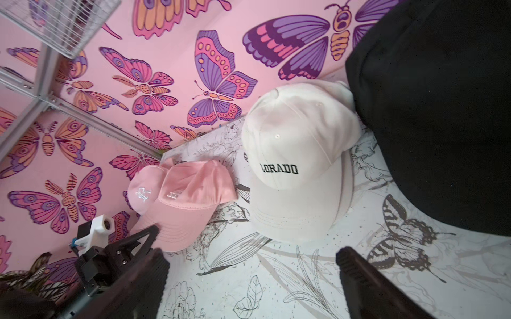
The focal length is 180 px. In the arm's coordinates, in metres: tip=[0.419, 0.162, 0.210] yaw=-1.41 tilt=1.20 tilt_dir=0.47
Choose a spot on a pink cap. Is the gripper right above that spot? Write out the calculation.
Pink cap: at (197, 186)
Spot straight below the gripper: (351, 281)
Offset right in the picture ≈ -0.238 m
Offset up in the picture ≈ 0.161 m
Picture right, in the arm's axes = (cos(yaw), sin(yaw)) = (cos(-1.41), sin(-1.41)) = (0.160, -0.987)
Picture up, in the arm's axes = (-sin(yaw), cos(yaw)) = (0.987, 0.160)
Move = offset right × picture right + offset up × picture up = -0.238 × (0.160, -0.987) + 0.161 × (0.987, 0.160) = (0.121, 0.261) m
Goal = tip + move = (0.419, 0.162) + (0.121, 0.261) = (0.540, 0.423) m
Distance to move = √(0.121² + 0.261²) = 0.288 m
Lined up (within 0.02 m)? 0.288 ≥ 0.02, so no
